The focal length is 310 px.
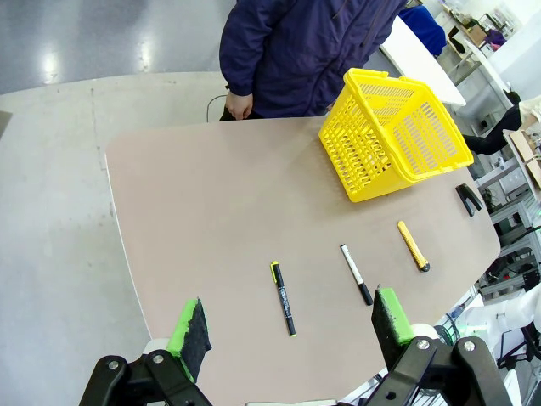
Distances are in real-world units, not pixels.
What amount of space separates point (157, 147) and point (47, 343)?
3.409 feet

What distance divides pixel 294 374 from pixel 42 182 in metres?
1.378

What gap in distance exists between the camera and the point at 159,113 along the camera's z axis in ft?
5.234

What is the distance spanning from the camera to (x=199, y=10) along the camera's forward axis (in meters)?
2.151

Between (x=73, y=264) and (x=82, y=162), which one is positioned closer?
(x=73, y=264)

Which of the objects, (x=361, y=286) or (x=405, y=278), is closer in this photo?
(x=361, y=286)

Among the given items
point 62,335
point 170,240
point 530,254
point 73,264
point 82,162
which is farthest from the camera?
point 530,254

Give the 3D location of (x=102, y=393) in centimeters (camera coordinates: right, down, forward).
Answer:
(-5.3, 5.8, 7.2)

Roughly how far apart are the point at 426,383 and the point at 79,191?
1.491m

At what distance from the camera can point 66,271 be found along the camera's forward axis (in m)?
1.075

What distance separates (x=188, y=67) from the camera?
182.8 cm

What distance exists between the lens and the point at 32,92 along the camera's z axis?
130.3 centimetres

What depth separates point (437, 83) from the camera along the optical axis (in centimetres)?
133.9

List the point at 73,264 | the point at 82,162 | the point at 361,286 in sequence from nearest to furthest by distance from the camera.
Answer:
1. the point at 361,286
2. the point at 73,264
3. the point at 82,162

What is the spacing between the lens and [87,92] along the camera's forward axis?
145.5cm

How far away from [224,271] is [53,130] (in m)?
1.408

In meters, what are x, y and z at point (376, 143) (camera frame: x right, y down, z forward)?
(0.214, -0.121, 0.587)

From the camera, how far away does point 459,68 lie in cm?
286.9

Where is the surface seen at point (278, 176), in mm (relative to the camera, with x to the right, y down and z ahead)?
(17, -54, 618)

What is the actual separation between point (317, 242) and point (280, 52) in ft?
1.732

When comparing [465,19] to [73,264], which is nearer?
[73,264]

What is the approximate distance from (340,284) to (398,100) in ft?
1.663

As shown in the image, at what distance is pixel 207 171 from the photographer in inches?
21.80
